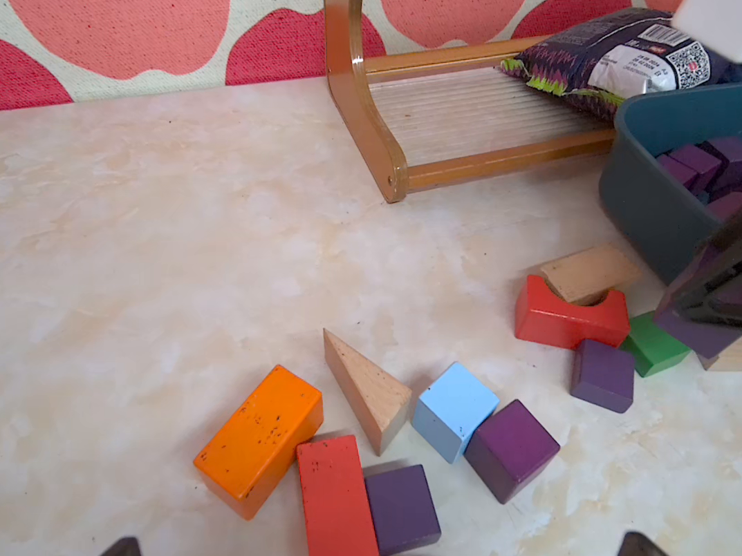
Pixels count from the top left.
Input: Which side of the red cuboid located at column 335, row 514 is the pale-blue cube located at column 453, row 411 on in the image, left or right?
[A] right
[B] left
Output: A
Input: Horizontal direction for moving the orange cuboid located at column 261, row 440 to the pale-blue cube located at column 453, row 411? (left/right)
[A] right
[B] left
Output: A
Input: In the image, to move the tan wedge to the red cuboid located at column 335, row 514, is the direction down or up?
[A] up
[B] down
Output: B
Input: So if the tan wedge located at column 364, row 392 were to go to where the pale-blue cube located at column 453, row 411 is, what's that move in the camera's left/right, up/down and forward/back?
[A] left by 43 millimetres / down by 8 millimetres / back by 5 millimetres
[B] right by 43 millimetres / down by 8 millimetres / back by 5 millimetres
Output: B
